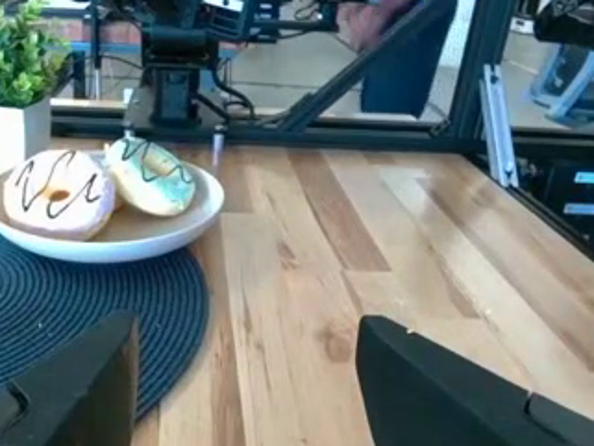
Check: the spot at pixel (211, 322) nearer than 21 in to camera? Yes.
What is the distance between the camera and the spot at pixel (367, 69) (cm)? 74.8 cm.
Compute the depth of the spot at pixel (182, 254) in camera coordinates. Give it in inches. 18.5 in.
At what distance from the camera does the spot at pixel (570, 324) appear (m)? 0.453 m.
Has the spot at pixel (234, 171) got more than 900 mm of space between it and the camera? No.
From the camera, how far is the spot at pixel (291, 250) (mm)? 506 mm.
